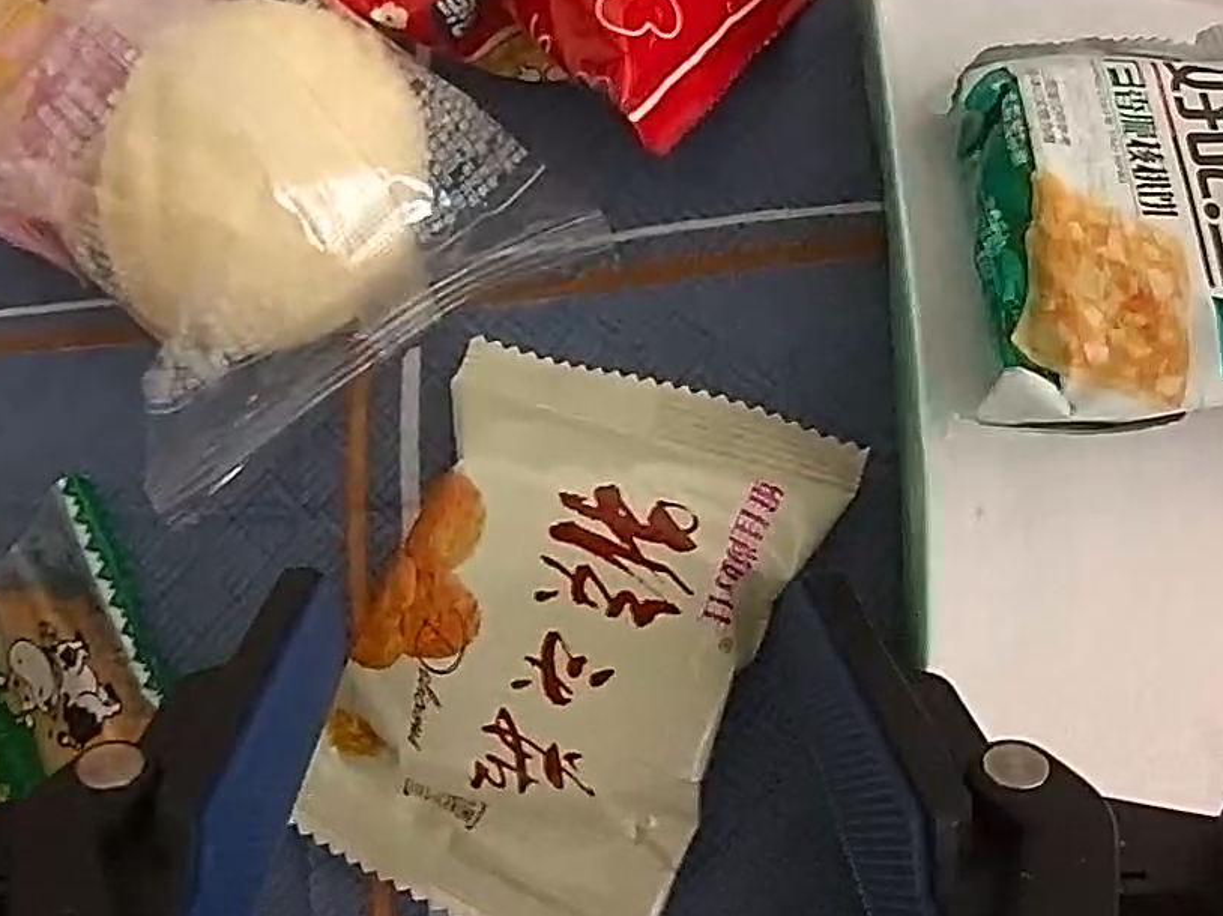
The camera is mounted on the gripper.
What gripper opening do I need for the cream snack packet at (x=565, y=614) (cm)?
approximately 5.2 cm
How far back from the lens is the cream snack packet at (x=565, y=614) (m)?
approximately 0.124 m
